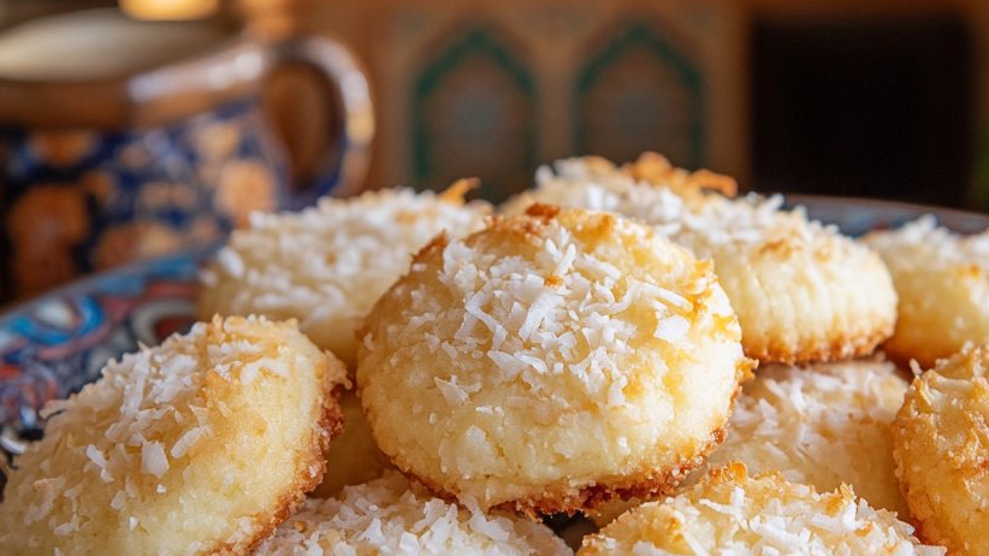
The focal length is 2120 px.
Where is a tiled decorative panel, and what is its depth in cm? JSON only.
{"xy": [555, 87], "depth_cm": 149.4}
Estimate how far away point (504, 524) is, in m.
0.788
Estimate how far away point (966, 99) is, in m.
1.478
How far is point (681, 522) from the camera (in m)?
0.771
